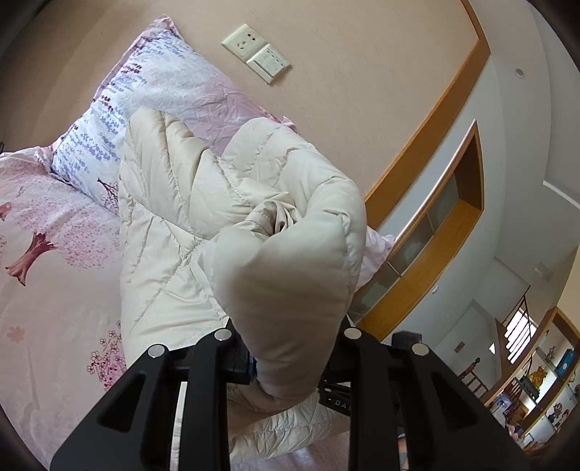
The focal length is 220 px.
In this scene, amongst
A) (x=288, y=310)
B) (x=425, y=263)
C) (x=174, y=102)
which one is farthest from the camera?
(x=425, y=263)

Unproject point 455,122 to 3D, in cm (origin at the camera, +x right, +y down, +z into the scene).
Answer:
(81.0, -54.8, 75.4)

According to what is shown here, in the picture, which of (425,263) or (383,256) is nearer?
(383,256)

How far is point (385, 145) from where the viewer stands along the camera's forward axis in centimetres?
68.0

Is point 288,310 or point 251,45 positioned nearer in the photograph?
point 288,310

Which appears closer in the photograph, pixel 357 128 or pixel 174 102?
pixel 174 102

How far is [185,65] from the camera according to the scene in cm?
31.3

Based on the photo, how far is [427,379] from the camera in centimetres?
4.9

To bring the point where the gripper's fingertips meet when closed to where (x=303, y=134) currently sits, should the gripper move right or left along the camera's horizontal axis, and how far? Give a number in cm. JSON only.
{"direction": "right", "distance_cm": 4.0}

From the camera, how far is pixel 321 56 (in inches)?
18.05

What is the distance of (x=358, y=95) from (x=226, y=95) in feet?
1.330

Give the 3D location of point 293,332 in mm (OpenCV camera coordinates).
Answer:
(1, 30, 64)

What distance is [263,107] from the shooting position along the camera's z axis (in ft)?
1.597

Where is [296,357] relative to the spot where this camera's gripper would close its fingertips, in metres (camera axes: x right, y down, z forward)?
(0.003, 0.007, -0.063)

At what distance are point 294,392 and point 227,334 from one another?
0.038 metres

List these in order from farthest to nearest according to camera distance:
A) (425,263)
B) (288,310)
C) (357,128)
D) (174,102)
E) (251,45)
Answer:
(425,263) > (357,128) > (251,45) > (174,102) > (288,310)

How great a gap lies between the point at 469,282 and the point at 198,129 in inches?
120.57

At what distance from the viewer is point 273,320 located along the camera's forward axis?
61mm

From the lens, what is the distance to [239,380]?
67 millimetres

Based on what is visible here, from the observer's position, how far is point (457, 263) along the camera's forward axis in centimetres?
160.0

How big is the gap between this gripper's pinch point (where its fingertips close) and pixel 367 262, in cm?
56.8

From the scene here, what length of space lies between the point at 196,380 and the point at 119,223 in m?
0.399

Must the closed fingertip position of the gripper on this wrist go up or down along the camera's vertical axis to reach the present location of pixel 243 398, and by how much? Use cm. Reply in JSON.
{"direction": "down", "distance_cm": 4.1}

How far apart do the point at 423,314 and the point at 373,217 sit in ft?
5.280

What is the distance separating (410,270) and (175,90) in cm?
199.6

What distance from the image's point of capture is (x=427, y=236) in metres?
1.683

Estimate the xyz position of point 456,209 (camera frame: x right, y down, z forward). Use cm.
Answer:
(152.8, -23.8, 161.0)
